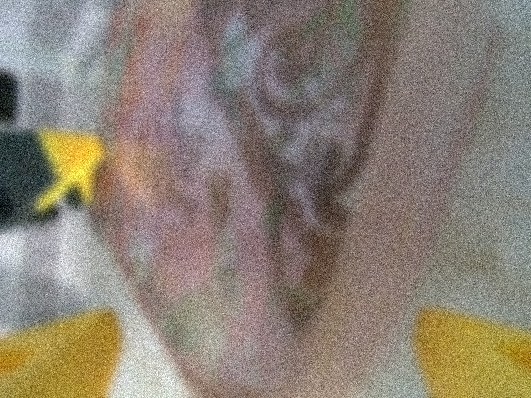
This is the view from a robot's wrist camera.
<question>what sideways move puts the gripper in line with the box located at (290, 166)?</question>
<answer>Should be 0.7 cm to the right.</answer>
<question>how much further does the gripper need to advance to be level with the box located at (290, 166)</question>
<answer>Looks like 1.9 cm.</answer>
